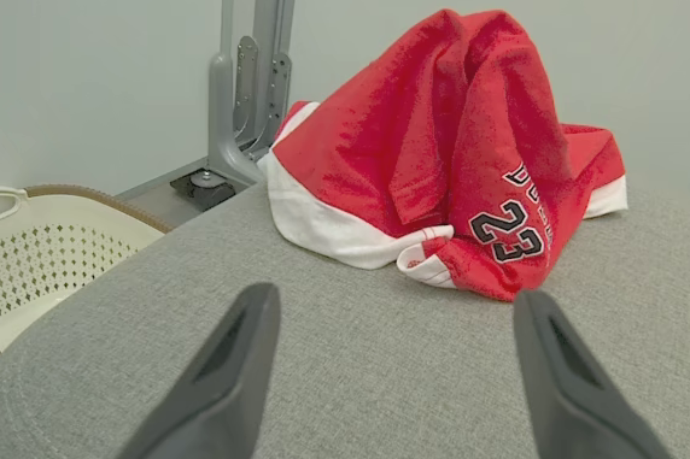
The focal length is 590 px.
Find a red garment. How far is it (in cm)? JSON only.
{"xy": [450, 151], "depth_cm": 31.9}
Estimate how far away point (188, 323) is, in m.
0.274
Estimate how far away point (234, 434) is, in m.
0.081
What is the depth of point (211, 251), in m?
0.322
